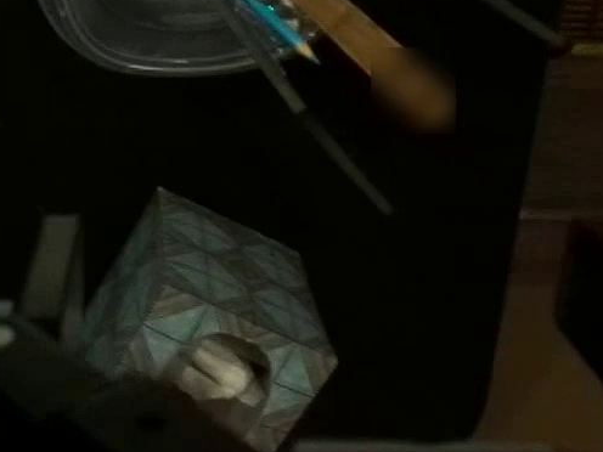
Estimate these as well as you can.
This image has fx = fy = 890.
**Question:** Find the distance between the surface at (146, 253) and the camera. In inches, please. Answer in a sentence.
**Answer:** Its depth is about 21.2 inches.

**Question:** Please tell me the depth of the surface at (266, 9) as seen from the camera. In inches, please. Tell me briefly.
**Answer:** Roughly 18.6 inches.

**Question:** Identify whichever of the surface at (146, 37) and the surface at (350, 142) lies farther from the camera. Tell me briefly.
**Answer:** The surface at (350, 142), by depth.

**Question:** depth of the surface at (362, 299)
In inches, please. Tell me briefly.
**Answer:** 26.2 inches.

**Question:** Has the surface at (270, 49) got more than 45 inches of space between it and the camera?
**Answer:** no

